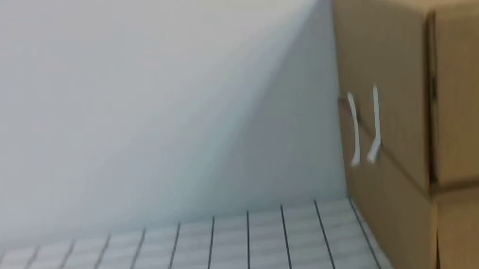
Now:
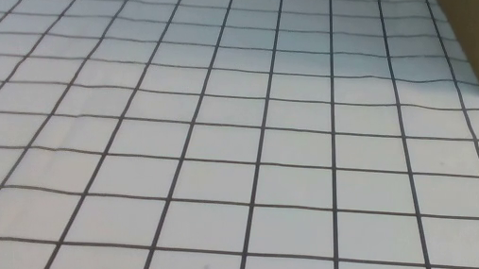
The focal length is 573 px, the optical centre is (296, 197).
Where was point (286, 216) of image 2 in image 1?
out of view
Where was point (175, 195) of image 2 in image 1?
out of view
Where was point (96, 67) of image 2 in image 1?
out of view
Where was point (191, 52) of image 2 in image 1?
out of view
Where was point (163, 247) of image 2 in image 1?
out of view
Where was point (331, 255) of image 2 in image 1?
out of view
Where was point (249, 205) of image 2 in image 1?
out of view
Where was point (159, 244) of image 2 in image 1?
out of view
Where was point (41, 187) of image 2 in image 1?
out of view
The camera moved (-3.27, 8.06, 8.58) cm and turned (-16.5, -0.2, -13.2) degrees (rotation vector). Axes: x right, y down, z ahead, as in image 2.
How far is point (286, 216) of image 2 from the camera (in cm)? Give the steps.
Match in image 1: out of view, so can't triangulate
Depth ≈ 31.8 cm
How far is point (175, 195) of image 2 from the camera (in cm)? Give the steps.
Match in image 1: out of view, so can't triangulate
Depth ≈ 32.8 cm
